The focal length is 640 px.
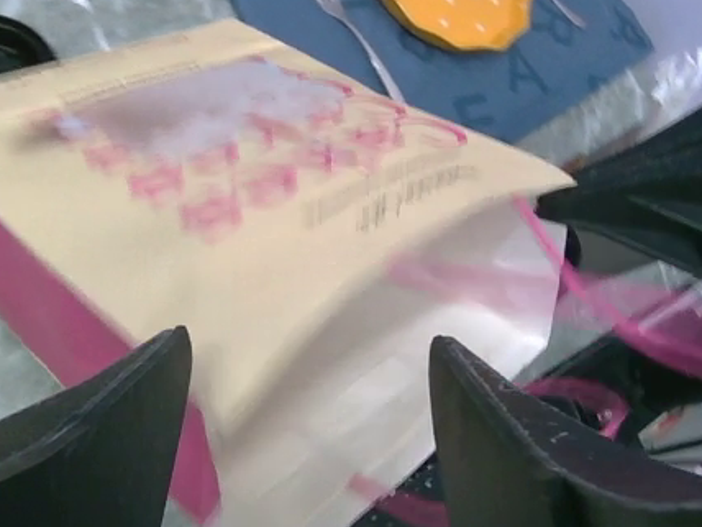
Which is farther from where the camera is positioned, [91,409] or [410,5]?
[410,5]

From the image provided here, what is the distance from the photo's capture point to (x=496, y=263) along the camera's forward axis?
0.311 metres

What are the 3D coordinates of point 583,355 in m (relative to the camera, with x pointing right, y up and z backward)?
(0.214, -0.085, -0.596)

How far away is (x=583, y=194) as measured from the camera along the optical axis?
0.877 ft

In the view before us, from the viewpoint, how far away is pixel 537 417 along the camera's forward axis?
0.094 metres

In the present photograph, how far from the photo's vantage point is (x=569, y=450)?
0.081 m

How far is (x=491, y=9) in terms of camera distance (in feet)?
2.147

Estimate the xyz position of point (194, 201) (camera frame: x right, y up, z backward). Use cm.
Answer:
(-5.7, 2.3, -23.4)

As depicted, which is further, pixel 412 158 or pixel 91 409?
pixel 412 158

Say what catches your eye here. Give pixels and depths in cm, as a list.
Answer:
- fork (345, 18): 57.1 cm

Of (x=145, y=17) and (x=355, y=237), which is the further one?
(x=145, y=17)

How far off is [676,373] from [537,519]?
1.861 ft

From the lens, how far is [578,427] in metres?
0.092

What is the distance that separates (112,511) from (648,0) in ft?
2.837

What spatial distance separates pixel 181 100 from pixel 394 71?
0.324 metres

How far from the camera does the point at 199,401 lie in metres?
0.173

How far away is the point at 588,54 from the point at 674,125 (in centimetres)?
51.2

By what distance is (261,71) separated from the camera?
0.329 m
